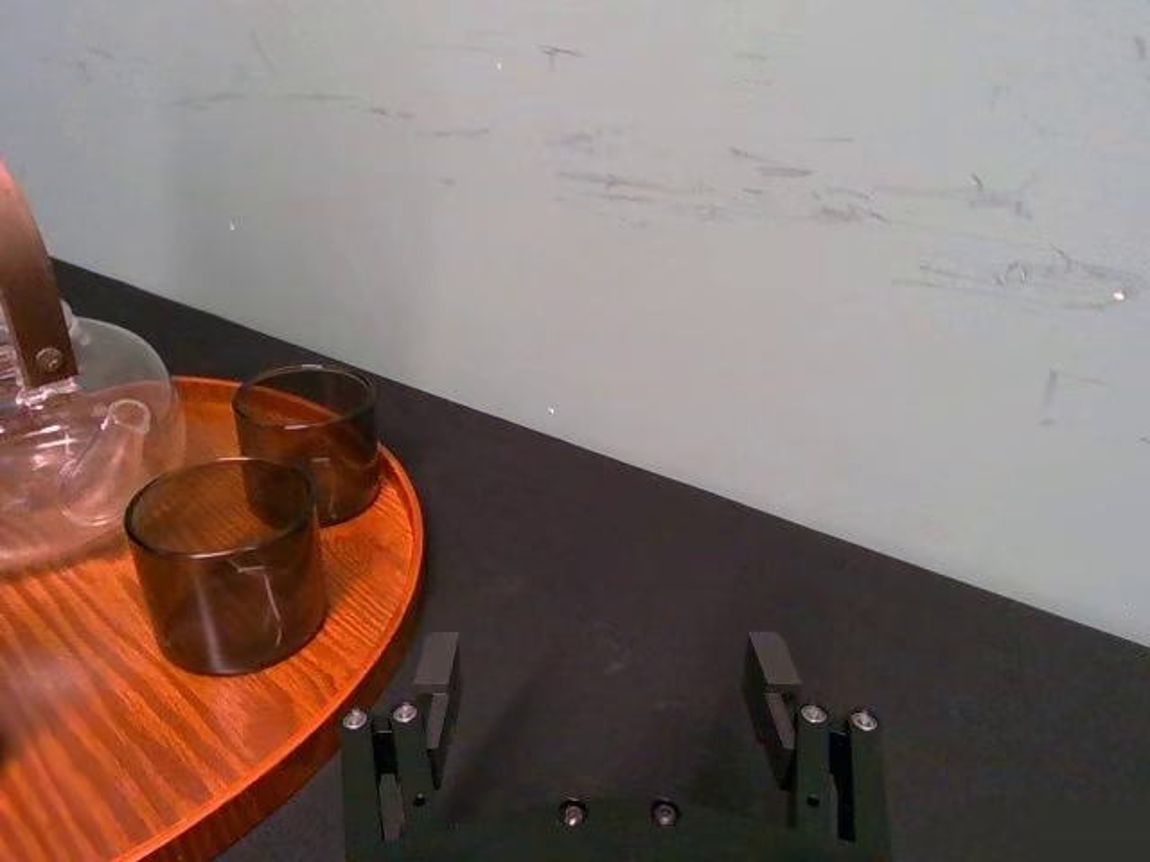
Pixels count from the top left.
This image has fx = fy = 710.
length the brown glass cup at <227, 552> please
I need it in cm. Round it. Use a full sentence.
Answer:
At full length, the brown glass cup at <227, 552> measures close to 9 cm.
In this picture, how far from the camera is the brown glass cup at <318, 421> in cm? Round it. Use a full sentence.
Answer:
The brown glass cup at <318, 421> appears at a camera distance of 37 cm.
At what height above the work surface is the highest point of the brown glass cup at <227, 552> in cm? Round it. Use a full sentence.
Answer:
The top of the brown glass cup at <227, 552> is 6 cm above the work surface.
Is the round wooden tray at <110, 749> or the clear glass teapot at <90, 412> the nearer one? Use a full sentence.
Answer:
Weighing the round wooden tray at <110, 749> against the clear glass teapot at <90, 412> for camera distance, the nearer is the round wooden tray.
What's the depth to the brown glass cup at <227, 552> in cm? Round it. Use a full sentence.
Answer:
The brown glass cup at <227, 552> appears at a camera distance of 24 cm.
